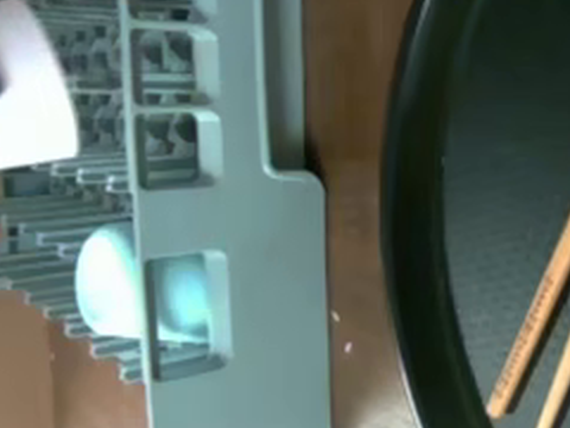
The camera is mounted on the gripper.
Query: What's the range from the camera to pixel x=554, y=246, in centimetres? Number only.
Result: 28.6
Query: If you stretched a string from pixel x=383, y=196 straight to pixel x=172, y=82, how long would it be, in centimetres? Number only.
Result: 12.2
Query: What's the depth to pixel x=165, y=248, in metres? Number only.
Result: 0.394
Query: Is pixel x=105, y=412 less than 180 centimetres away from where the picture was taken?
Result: Yes
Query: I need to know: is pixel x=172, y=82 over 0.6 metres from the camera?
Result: No
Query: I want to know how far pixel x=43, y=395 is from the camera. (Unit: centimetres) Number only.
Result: 101.7
